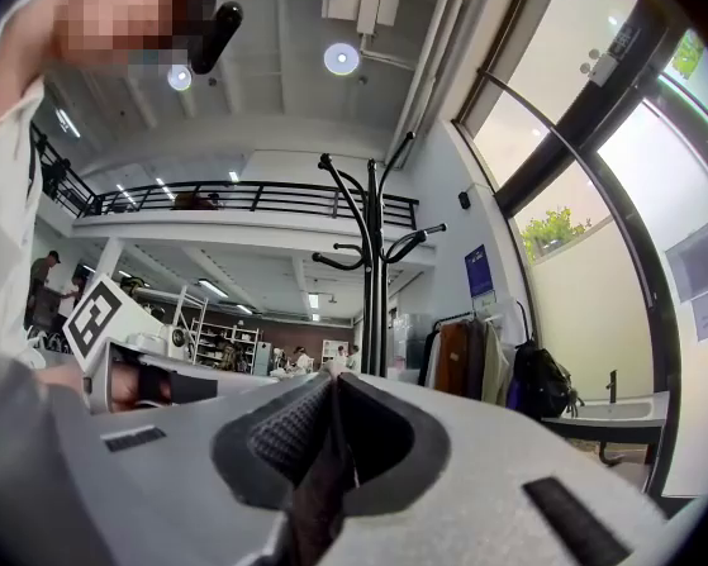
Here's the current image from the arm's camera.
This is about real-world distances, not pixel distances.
Prompt: Any idea how far the point at [271, 193] is from the point at [450, 195]?
Response: 2.7 meters

Prompt: Give the depth of the point at [418, 209] relative to the camera.
Response: 3.1 meters

Prompt: Which has the larger distance to the camera, the point at [436, 255] or the point at [231, 131]?
Response: the point at [231, 131]

